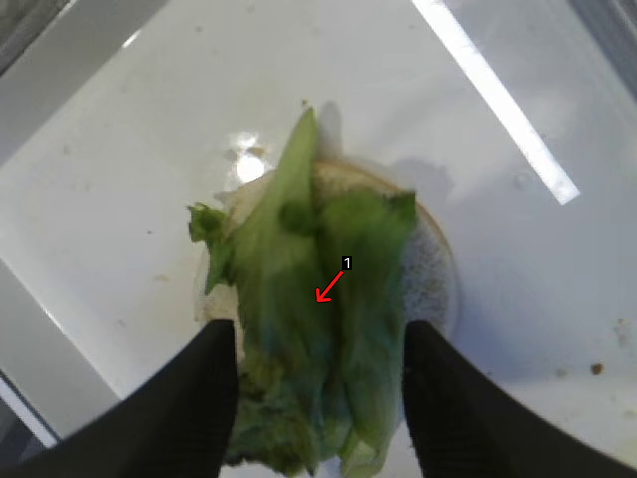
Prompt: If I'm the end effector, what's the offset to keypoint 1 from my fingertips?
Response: left: 0.0 centimetres / up: 0.7 centimetres / forward: 1.5 centimetres

